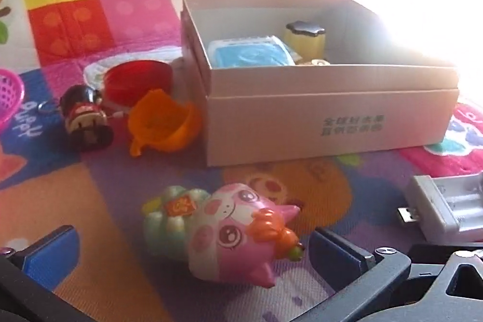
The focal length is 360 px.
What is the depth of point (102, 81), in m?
0.355
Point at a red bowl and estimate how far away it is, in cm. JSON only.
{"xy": [128, 80], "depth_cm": 32.4}
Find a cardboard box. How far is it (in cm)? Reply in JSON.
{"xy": [380, 96], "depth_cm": 21.7}
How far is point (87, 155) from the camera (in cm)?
25.4
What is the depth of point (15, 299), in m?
0.070
